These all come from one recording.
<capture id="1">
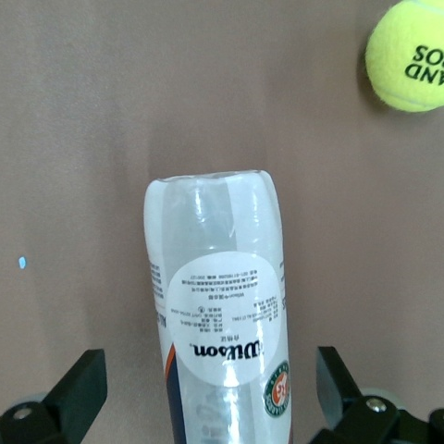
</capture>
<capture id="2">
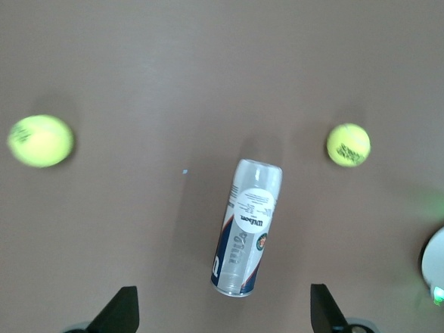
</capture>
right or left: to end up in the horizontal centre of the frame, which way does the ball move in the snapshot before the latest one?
Left
